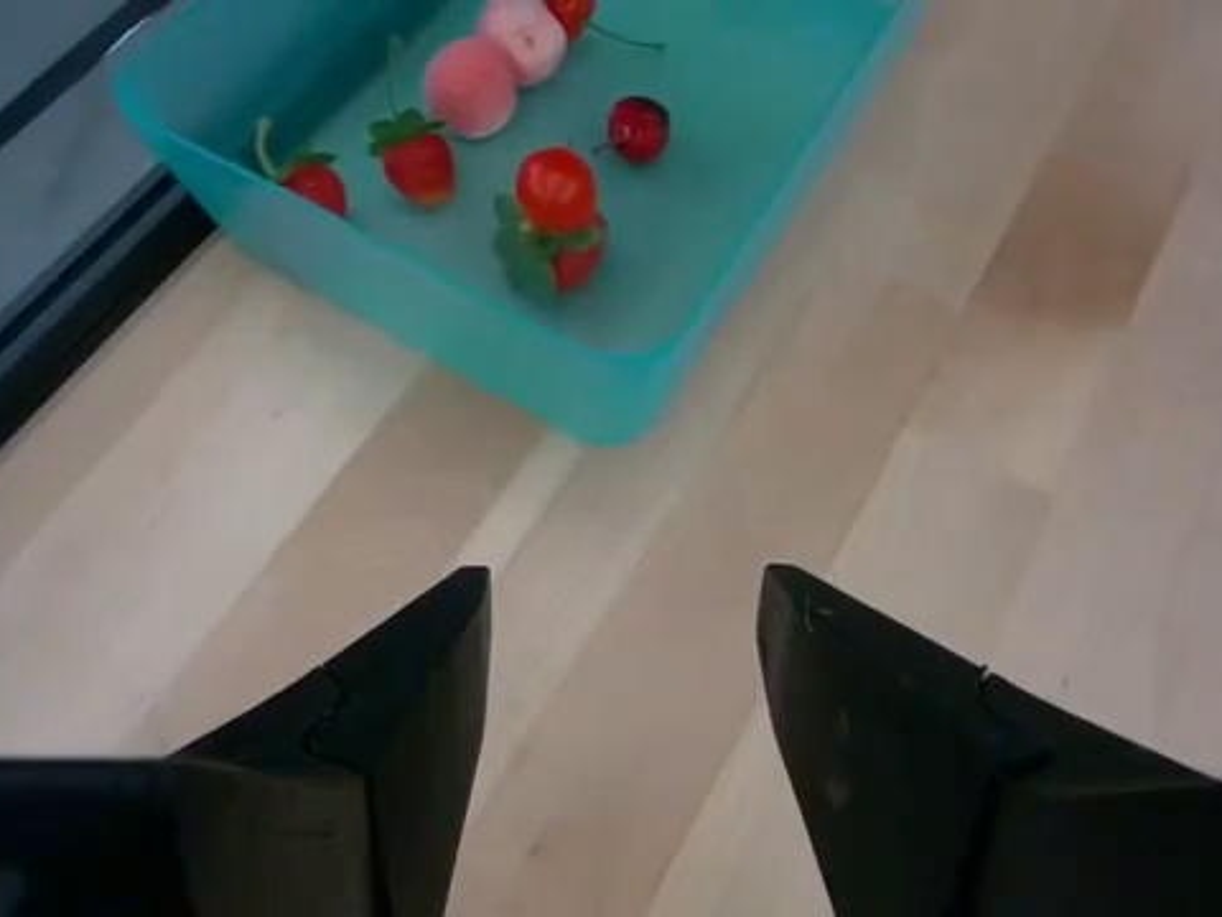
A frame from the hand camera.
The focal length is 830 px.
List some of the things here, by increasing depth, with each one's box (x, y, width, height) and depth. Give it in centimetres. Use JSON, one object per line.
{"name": "red strawberry", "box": [494, 194, 114, 104], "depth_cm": 26.0}
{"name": "red cherry", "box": [552, 214, 56, 81], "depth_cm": 26.2}
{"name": "red strawberry", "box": [255, 117, 91, 100], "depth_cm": 27.0}
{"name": "red cherry", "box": [280, 163, 66, 54], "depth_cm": 27.1}
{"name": "red strawberry", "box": [369, 110, 87, 99], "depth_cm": 28.5}
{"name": "pink peach", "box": [423, 36, 94, 104], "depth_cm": 29.0}
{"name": "red cherry", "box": [606, 97, 64, 69], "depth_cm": 29.0}
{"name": "teal plastic tray", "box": [117, 0, 802, 443], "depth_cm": 31.4}

